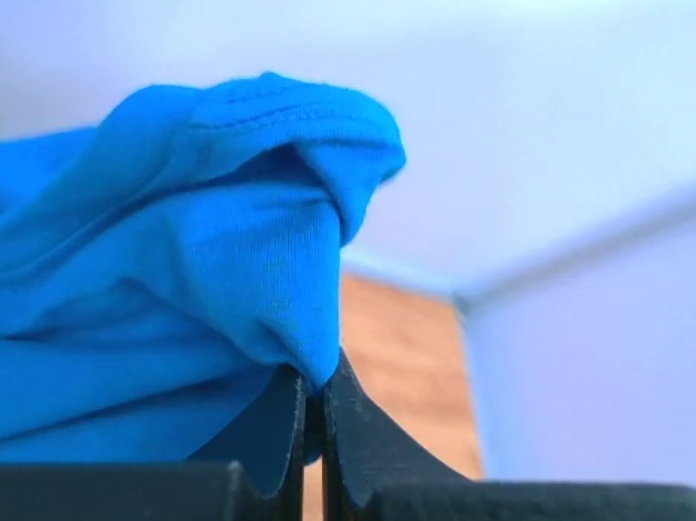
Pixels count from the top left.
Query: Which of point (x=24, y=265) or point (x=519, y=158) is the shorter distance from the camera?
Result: Point (x=24, y=265), it seems.
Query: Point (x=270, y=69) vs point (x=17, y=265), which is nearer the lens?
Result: Going with point (x=17, y=265).
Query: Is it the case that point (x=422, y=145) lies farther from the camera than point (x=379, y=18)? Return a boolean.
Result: true
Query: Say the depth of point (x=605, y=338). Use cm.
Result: Roughly 92.8 centimeters.
